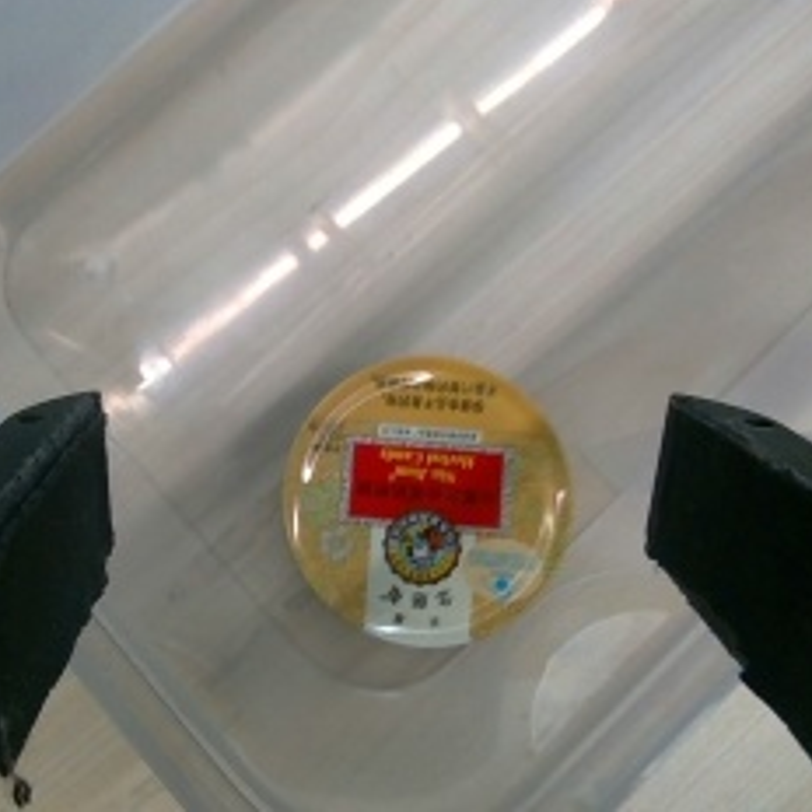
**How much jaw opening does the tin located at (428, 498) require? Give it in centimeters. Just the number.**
6.8

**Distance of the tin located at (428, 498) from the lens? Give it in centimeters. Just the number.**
18.3

